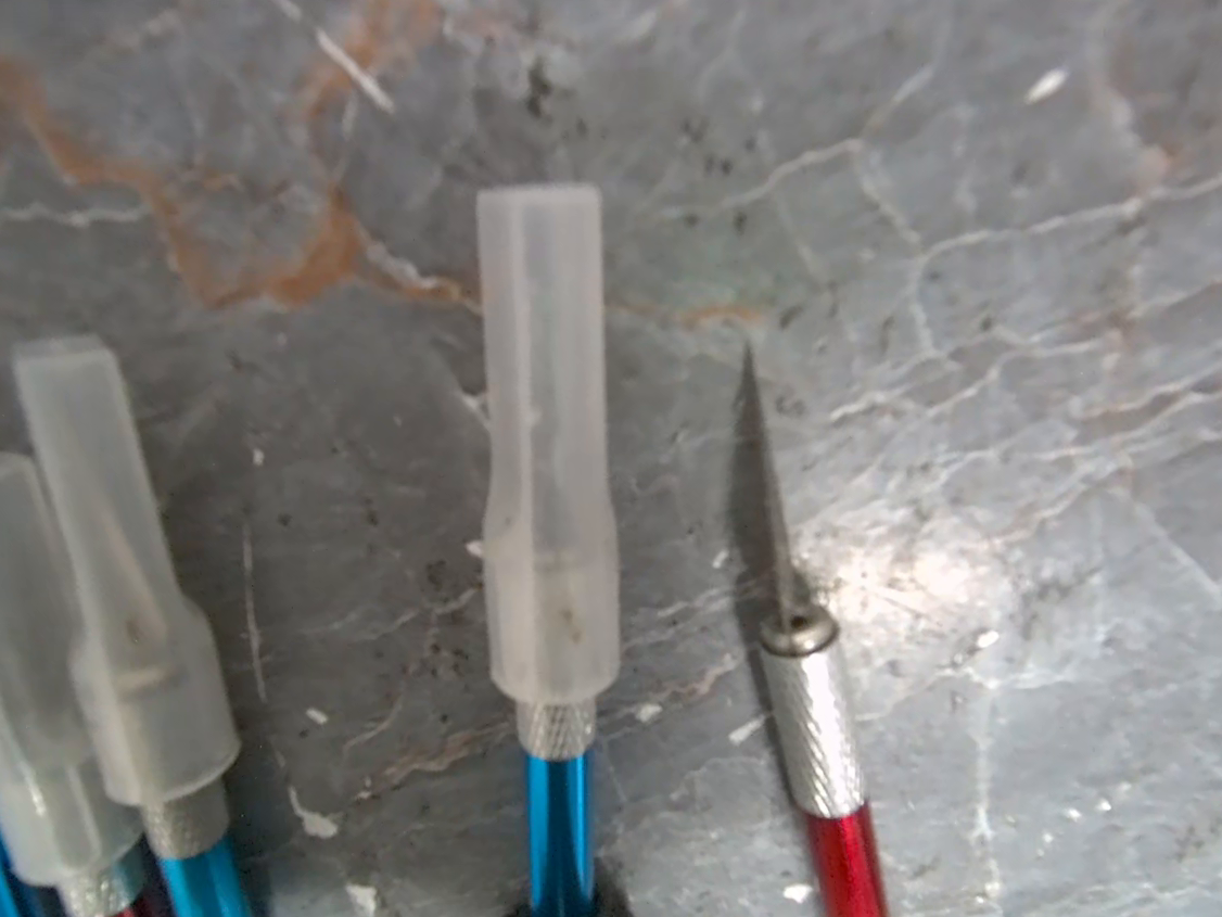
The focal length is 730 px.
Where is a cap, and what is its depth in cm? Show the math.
Position in the image: (174, 716)
Edge pixels: (52, 340), (182, 796)
Span in pixels = sqrt((182 - 52)**2 + (796 - 340)**2) = 474 px
Real span ~ 4.2 cm
Depth = focal length * real span / span in pixels = 730 * 4.2 / 474 = 6.5 cm
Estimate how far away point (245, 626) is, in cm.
7.6
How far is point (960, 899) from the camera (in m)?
0.09
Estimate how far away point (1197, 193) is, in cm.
6.0
